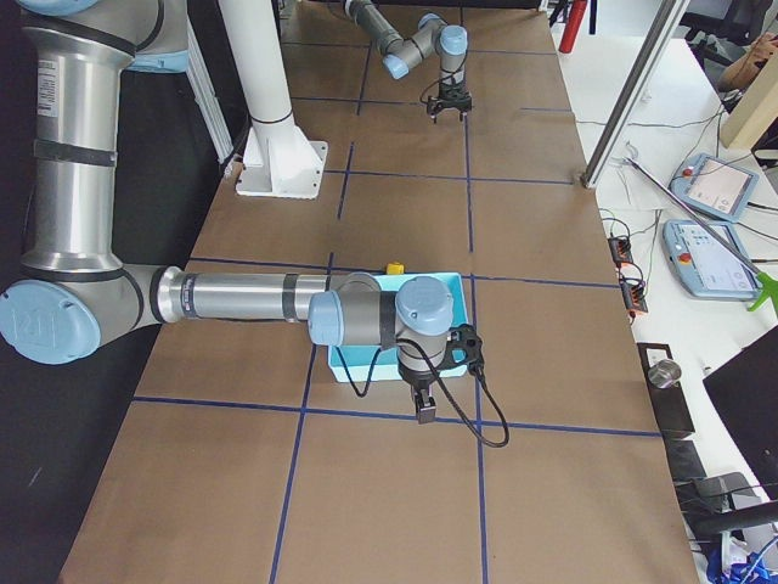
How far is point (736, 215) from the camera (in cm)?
147.2
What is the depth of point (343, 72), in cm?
182.8
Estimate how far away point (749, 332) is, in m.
1.25
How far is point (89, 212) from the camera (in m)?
0.58
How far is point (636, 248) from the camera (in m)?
1.42
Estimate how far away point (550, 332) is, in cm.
114.3
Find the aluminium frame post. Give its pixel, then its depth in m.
(666, 18), 1.021 m
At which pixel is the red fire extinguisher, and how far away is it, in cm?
(571, 27), 203.4 cm
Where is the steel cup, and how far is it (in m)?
(664, 374), 1.083 m
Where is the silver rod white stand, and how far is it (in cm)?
(764, 285), 127.6 cm
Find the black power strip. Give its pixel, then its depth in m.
(632, 288), 1.293 m
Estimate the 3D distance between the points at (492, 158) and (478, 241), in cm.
38.2
